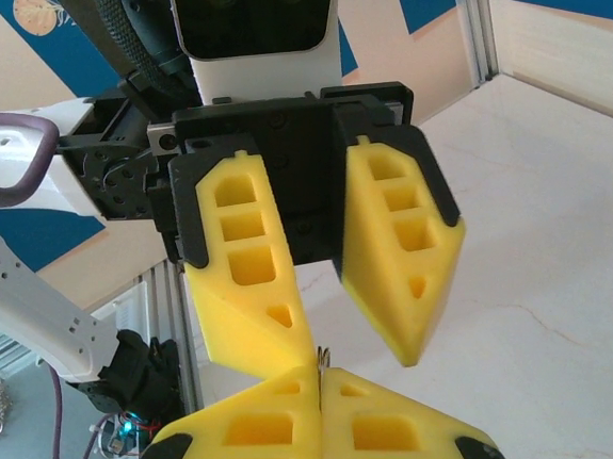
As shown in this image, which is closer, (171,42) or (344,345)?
(171,42)

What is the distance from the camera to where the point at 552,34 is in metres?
0.631

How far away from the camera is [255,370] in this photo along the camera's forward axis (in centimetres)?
9.9

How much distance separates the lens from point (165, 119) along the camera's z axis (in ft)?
0.703

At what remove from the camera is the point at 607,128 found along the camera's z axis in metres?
0.579

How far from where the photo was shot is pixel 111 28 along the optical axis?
0.181m

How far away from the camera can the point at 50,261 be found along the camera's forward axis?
759mm

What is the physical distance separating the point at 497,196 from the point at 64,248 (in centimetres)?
72.7

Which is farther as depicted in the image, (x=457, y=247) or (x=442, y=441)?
(x=457, y=247)

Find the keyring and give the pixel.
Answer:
(320, 356)

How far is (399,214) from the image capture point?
4.47 inches

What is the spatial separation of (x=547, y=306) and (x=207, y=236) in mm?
460

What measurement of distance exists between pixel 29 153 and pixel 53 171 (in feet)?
0.067

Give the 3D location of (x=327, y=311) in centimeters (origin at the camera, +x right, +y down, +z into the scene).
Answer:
(3.0, 11.4, 58.1)

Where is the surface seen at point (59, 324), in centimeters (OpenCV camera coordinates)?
(-26.1, 10.1, 44.4)

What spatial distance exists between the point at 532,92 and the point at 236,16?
0.725 m

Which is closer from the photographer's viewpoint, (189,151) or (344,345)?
(189,151)

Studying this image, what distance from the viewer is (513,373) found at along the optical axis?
1.385 ft
